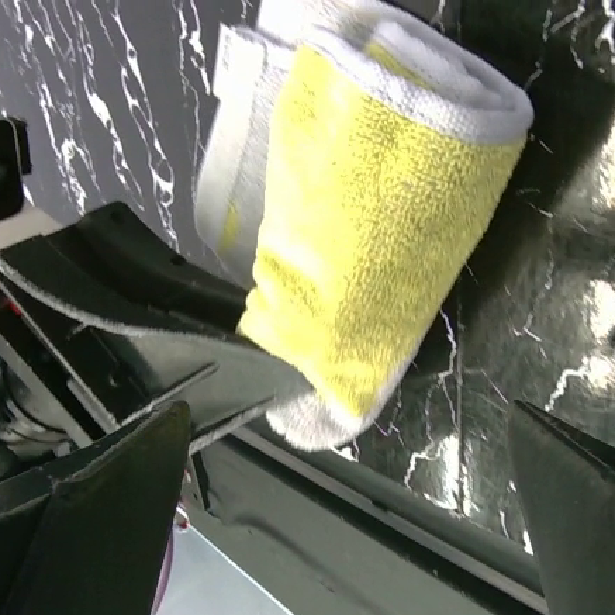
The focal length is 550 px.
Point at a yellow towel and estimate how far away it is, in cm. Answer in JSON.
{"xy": [398, 130], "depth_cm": 13.6}
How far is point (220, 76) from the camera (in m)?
0.243
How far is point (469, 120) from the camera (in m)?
0.131
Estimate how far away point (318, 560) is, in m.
0.338
